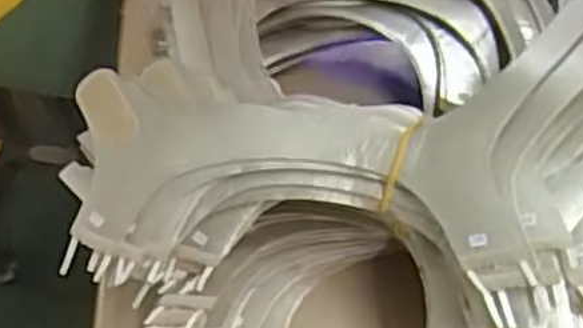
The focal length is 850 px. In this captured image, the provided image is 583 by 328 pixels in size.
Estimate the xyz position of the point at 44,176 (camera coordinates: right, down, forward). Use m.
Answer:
(-0.372, 0.019, 1.276)

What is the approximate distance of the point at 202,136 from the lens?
17.33 inches

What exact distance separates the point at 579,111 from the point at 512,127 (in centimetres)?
3.3

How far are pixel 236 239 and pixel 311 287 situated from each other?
0.185ft

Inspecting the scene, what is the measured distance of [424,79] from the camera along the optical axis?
52.6 centimetres

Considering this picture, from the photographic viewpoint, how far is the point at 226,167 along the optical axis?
1.376 feet

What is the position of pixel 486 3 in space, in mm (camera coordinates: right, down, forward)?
(118, -98, 527)

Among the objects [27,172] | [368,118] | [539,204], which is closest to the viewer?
[539,204]

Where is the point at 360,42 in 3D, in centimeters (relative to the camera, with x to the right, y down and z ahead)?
(4.4, -7.8, 54.7)

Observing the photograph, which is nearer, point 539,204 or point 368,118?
point 539,204

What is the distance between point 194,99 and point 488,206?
15.7 cm

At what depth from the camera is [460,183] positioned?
38.8 centimetres

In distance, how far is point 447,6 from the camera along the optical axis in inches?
20.55

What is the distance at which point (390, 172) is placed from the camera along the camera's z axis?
0.403 metres

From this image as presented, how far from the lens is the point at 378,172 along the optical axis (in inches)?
16.00

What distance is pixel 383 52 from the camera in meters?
0.556

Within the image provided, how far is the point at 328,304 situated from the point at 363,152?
0.100m

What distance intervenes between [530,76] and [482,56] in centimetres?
11.6

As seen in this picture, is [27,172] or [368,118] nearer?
[368,118]

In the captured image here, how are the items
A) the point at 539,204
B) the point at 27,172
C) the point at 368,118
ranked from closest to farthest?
the point at 539,204
the point at 368,118
the point at 27,172

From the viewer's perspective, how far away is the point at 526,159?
0.390 meters
